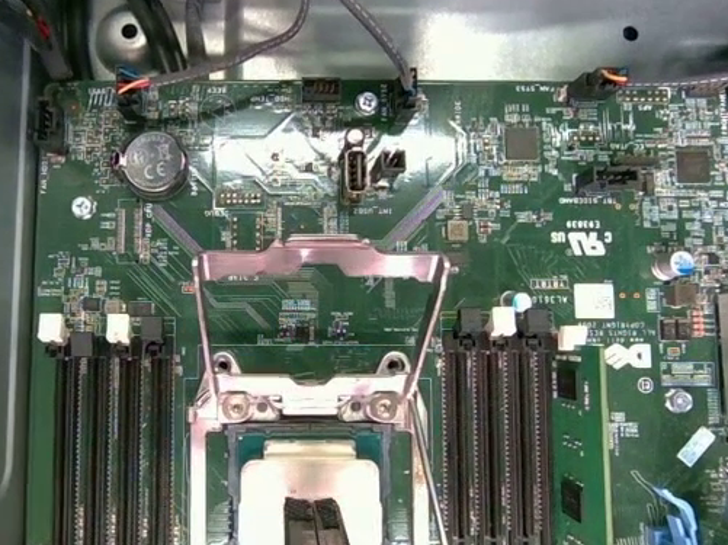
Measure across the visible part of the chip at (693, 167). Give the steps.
Real size ≈ 1.2 cm
Opposite edges: (693, 147), (693, 183)
Apparent size = 183 − 147 = 36 px
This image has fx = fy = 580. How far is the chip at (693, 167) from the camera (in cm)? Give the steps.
Distance from the camera = focal length × real size / apparent size = 580 × 1.2 / 36 = 19.3 cm
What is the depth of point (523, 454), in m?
0.180
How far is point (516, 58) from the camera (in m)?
0.208
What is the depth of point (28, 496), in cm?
18.2
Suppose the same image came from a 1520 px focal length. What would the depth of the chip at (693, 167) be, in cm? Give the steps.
Distance from the camera = focal length × real size / apparent size = 1520 × 1.2 / 36 = 50.7 cm
